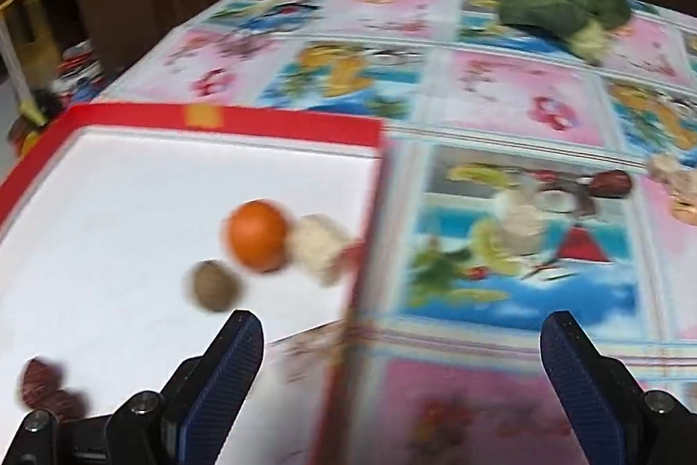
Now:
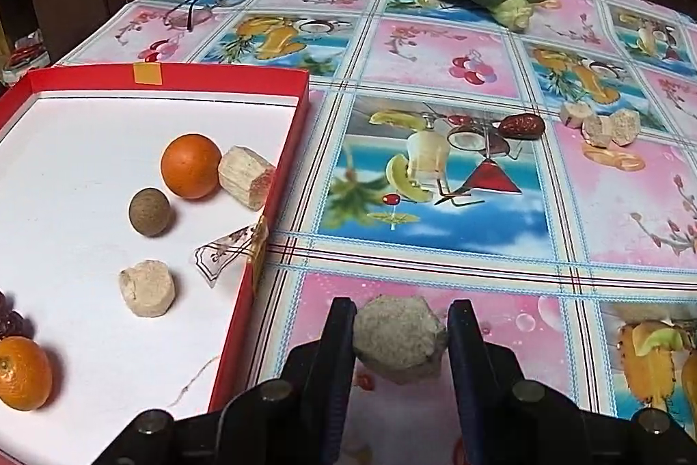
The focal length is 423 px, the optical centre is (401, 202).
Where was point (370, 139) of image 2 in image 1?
[452, 199]
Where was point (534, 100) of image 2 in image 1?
[619, 149]
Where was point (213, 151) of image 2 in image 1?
[284, 221]
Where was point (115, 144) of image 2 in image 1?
[170, 195]
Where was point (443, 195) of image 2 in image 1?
[532, 267]
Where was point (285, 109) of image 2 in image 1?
[358, 161]
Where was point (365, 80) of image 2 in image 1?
[442, 125]
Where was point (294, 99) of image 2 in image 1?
[368, 150]
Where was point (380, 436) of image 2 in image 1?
out of view
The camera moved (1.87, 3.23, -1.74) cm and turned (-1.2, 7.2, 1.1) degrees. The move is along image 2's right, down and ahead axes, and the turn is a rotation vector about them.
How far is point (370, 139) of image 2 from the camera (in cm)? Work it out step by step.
Same point in image 1: (452, 199)
Lens distortion: small
Without the rotation = (452, 199) rotated by (1.2, -7.2, -1.1) degrees = (398, 190)
Shift in y = 190 - 139 = 51 px
Pixels from centre = 190 - 202 = -12 px
Depth = (focal length * move down - pixels from centre * move ahead) / shift = (423 * 3.23 - (-12) * (-1.74)) / 51 = (1366.29 - 20.88) / 51 = 1345.41 / 51 = 26.4 cm
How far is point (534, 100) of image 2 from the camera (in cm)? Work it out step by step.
Same point in image 1: (619, 149)
Lens distortion: too large to triangulate
Depth ≈ 31.4 cm
